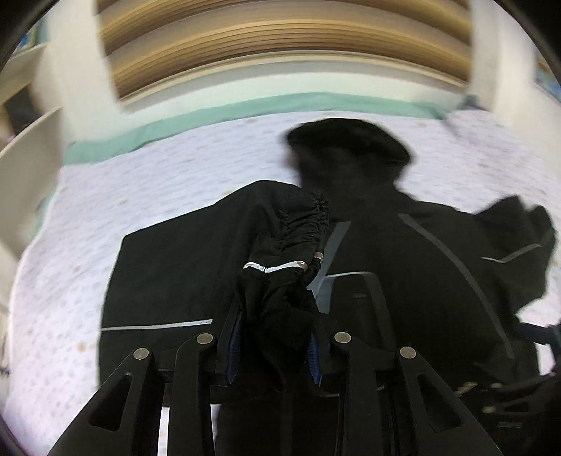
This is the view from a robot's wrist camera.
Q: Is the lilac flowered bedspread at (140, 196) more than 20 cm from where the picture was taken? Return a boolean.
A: True
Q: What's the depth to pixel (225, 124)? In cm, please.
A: Around 56.0 cm.
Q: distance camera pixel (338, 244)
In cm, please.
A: Around 30.5 cm.
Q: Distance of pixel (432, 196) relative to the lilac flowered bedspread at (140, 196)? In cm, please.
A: Around 66.0 cm.
